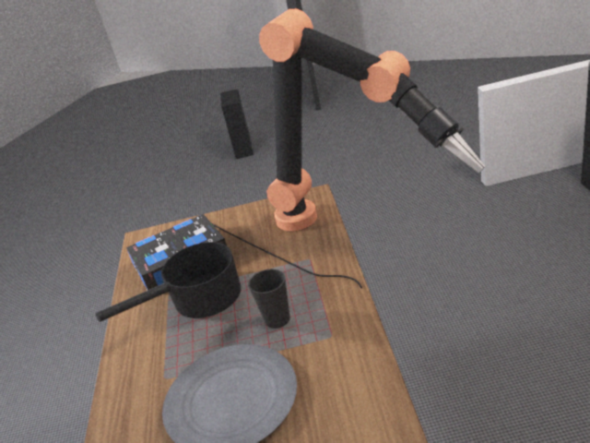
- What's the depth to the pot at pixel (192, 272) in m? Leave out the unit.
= 1.50
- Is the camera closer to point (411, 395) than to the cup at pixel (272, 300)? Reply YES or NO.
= NO
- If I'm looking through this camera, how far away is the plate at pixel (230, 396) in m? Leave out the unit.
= 1.17
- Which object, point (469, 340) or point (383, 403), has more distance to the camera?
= point (469, 340)
